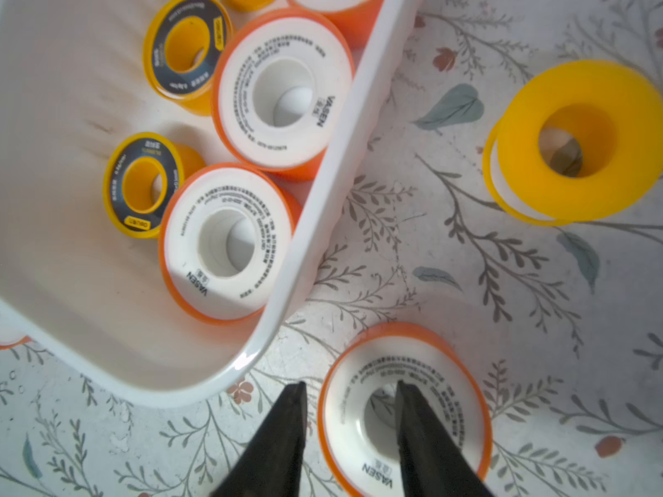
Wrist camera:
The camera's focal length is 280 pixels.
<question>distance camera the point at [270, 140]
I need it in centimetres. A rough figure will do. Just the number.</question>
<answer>13</answer>
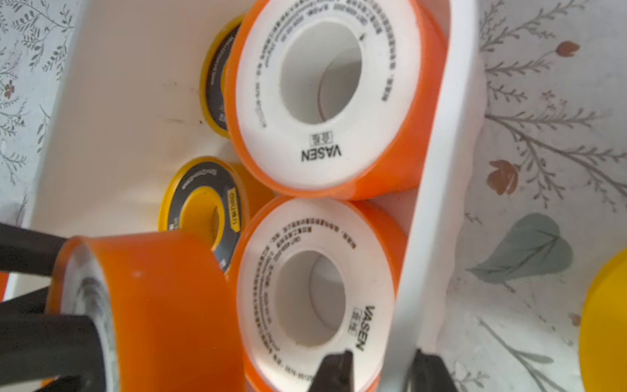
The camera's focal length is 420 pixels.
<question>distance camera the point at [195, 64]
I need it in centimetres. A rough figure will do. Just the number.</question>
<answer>20</answer>
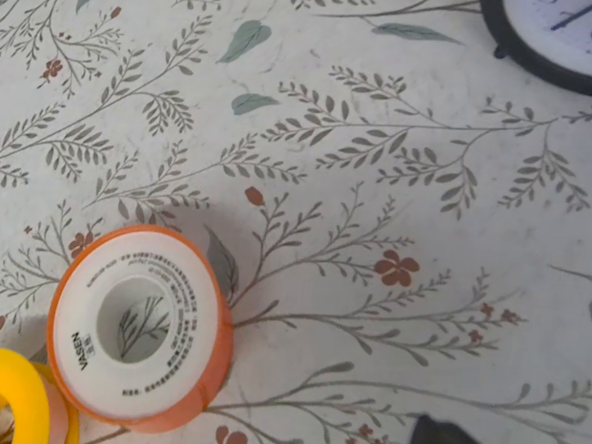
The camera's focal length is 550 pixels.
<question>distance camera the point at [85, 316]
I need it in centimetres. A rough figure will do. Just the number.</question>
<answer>22</answer>
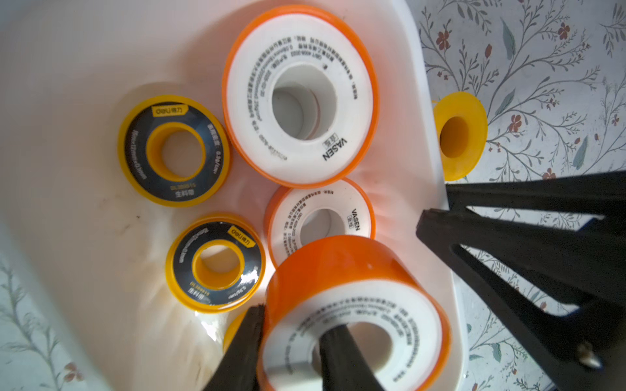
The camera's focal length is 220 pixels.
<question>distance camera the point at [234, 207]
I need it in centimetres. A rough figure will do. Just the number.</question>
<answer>14</answer>
